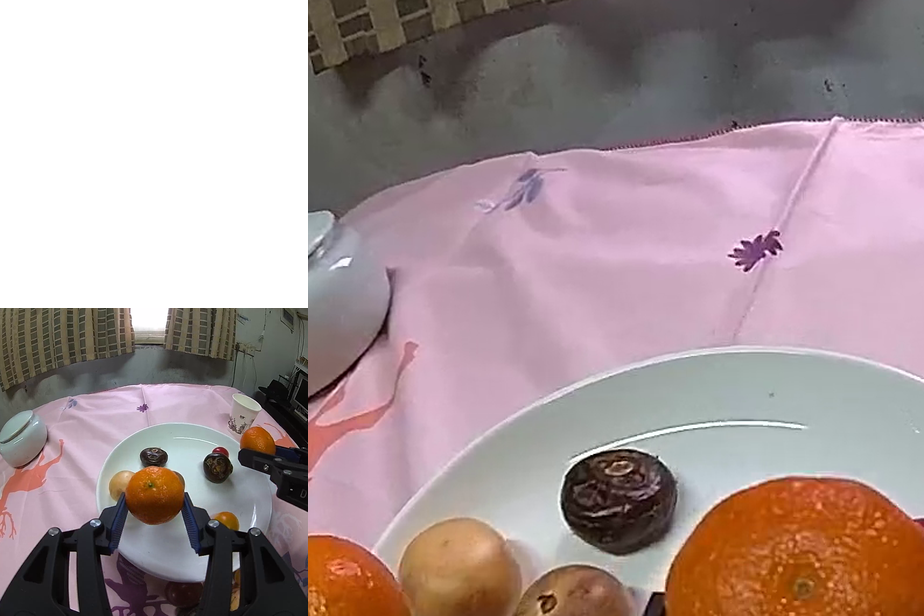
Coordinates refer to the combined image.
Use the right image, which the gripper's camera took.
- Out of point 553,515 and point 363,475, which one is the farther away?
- point 363,475
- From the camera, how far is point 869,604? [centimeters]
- 8.7 centimetres
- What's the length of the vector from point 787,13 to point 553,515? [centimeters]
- 77.5 centimetres
